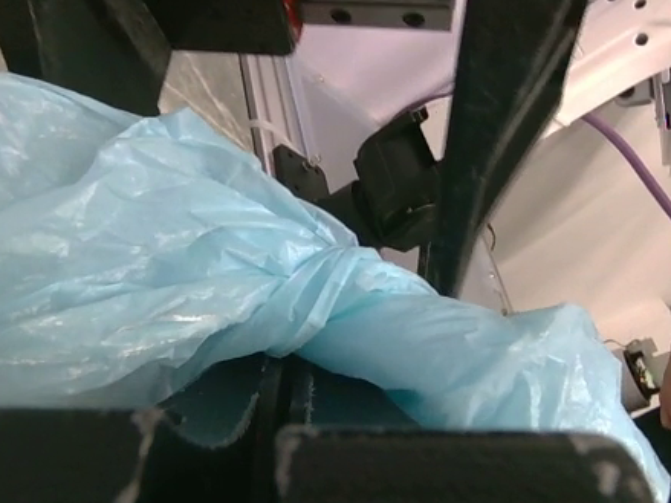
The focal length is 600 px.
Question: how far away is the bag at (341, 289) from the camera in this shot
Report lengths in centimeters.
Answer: I'd say 9.7 centimeters.

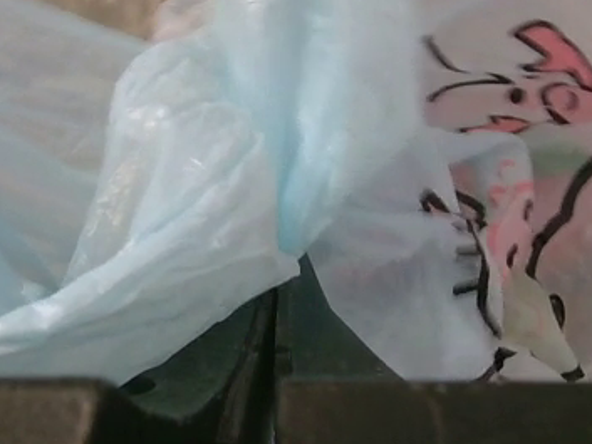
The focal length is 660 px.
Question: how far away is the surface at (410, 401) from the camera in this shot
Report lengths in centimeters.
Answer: I'd say 3.4 centimeters.

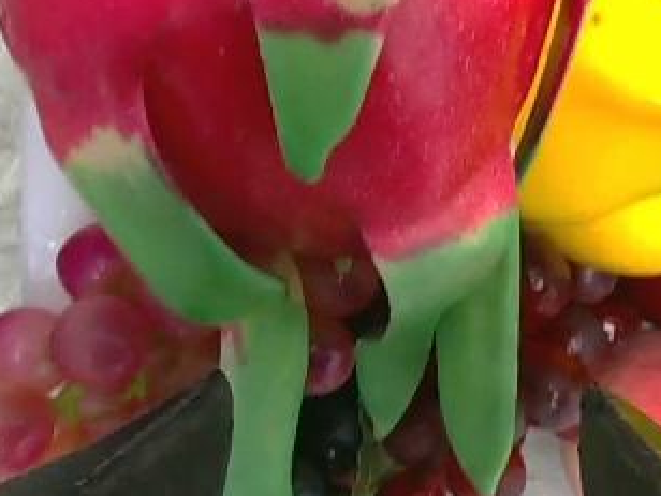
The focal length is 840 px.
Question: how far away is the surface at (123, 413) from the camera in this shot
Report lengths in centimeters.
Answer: I'd say 16.7 centimeters.

